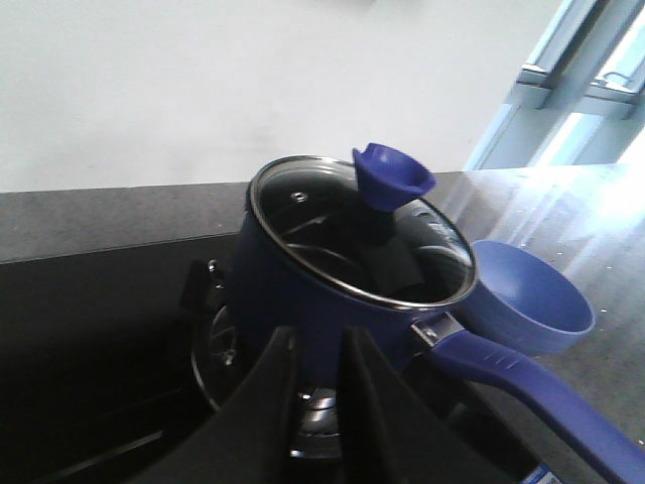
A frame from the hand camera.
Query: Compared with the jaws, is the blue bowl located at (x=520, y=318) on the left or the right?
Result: right
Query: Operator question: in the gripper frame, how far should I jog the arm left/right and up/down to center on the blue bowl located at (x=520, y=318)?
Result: right: 19.3 cm, down: 18.1 cm
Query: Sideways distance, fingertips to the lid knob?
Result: right: 4.8 cm
